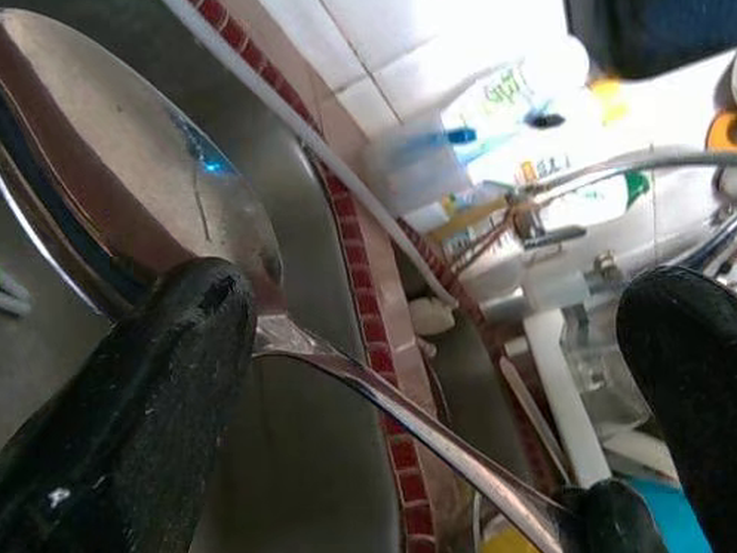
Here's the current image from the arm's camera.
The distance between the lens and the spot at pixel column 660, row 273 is 3.6 inches.
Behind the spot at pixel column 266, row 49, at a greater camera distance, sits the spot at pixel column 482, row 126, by 2.8 inches.
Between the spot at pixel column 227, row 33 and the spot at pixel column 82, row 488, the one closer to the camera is the spot at pixel column 82, row 488.
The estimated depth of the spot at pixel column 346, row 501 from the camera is 13.4 inches.
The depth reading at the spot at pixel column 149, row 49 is 12.8 inches.
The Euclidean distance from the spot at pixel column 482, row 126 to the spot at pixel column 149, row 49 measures 9.4 inches.
